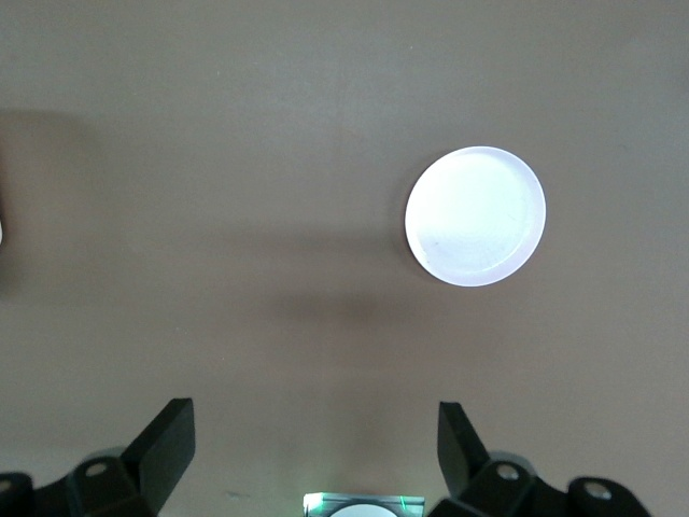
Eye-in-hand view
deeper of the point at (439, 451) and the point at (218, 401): point at (218, 401)
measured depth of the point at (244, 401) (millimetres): 628
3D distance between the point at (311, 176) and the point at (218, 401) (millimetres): 365
